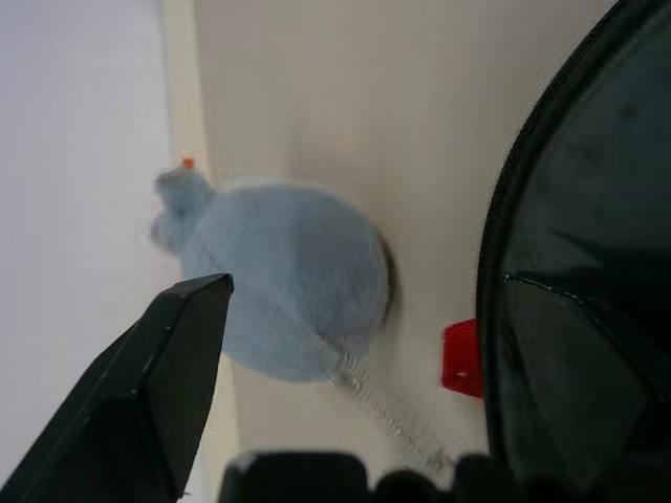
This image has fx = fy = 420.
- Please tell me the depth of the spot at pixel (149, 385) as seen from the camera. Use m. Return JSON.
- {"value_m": 0.061}
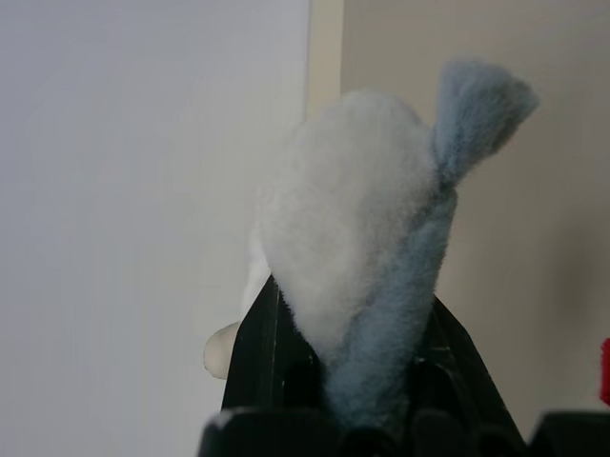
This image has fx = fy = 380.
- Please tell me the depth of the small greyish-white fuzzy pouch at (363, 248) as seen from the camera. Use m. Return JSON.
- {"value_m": 0.061}
